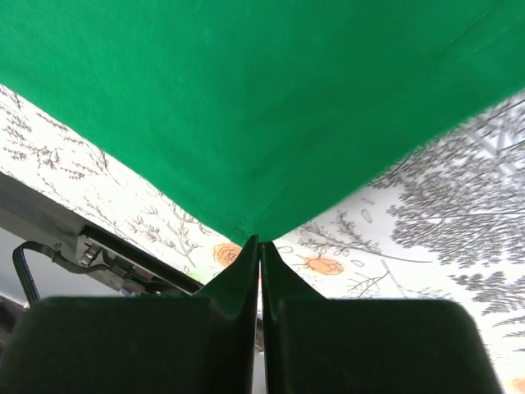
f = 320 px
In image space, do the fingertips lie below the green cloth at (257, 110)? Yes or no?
Yes
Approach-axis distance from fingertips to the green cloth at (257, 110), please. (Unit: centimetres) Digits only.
2.1
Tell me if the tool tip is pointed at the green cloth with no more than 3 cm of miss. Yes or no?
No
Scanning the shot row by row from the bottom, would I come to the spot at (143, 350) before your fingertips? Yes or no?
Yes
